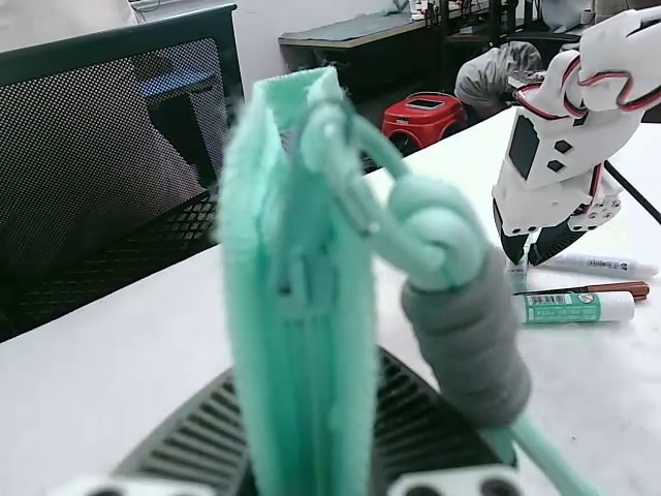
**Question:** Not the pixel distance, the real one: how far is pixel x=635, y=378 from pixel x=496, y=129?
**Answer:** 429 millimetres

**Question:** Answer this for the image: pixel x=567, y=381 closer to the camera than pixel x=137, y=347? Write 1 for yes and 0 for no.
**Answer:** 1

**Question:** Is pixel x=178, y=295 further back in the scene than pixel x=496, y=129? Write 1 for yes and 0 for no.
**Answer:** 0

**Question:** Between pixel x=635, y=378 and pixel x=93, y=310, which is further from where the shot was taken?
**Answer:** pixel x=93, y=310

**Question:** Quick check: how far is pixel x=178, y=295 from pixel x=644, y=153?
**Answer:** 508 millimetres

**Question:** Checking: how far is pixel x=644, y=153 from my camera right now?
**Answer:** 502 millimetres

